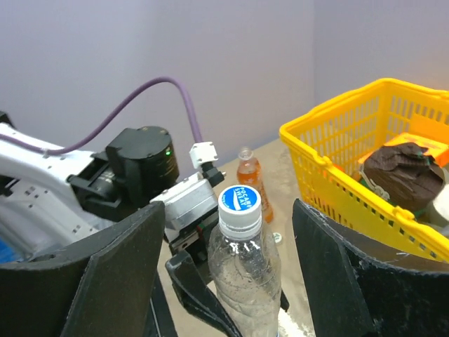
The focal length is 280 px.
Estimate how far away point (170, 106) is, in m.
0.777
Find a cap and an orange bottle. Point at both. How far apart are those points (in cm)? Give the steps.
Cap: at (239, 201), depth ≈ 18.7 cm
Orange bottle: at (248, 171), depth ≈ 59.2 cm
Offset across the image ≈ 4.0 cm
Depth offset = 59.2 − 18.7 = 40.5 cm
Straight-line distance = √(offset across the image² + depth offset²) = √(4.0² + 40.5²) = 40.7 cm
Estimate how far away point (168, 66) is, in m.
0.720
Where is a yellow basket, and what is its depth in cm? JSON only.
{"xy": [351, 124], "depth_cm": 65.2}
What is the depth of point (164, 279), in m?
0.643
